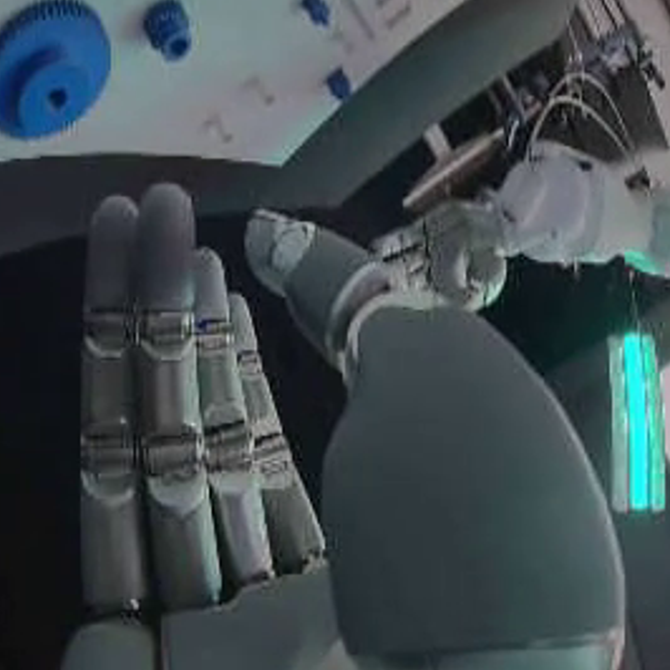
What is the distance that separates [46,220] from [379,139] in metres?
0.509

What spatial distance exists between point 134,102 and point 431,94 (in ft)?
1.517

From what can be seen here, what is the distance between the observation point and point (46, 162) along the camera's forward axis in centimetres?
15.5

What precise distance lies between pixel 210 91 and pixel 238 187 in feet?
0.599

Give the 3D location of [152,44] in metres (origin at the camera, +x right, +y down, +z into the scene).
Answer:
(-0.088, -0.116, 0.131)

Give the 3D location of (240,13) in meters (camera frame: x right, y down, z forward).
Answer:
(-0.056, -0.156, 0.169)

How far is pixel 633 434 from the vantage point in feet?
1.995

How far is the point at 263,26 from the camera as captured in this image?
7.48 inches

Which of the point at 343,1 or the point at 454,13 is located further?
the point at 454,13

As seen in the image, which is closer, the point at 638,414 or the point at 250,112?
the point at 250,112

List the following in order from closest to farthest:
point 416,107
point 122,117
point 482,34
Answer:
point 122,117, point 482,34, point 416,107

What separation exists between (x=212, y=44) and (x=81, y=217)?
152mm

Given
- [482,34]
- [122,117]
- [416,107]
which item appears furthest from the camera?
[416,107]

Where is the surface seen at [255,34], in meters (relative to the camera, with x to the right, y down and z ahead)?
(-0.052, -0.161, 0.192)

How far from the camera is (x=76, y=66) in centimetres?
10.3

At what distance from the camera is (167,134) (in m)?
0.222

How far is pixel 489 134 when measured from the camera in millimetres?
1388

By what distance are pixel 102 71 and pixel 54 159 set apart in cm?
8.0

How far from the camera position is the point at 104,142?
0.179m

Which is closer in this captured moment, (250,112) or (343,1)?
(343,1)

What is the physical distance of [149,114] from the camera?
19.0cm

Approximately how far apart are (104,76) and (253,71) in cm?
12.8

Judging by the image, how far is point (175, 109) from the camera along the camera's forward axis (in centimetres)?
20.5
